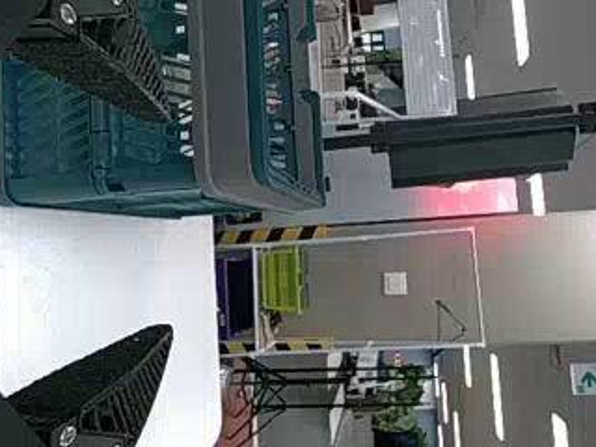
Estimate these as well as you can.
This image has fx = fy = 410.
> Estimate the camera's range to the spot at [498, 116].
4.8 feet
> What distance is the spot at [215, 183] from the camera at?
1.1 feet
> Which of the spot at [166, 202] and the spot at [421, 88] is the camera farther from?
the spot at [421, 88]
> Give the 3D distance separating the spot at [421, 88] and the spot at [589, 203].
7.0 feet
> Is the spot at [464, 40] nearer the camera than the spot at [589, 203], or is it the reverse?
the spot at [589, 203]
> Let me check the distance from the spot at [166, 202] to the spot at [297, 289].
5.3 feet
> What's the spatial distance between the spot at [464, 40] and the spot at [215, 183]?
22.5 feet
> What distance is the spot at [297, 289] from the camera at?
6.7 feet
